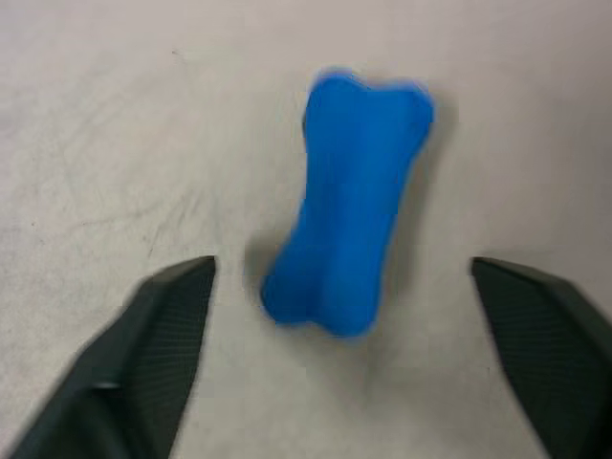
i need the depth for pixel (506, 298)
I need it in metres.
It's roughly 0.084m from the lens.

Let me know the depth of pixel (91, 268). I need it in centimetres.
I'd estimate 12.1cm.

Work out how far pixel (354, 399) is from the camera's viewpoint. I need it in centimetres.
Somewhere near 10.0cm.

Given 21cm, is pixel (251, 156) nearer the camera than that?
Yes.

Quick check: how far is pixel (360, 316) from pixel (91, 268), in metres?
It comes to 0.087m.

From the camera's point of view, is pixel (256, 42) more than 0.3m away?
No.

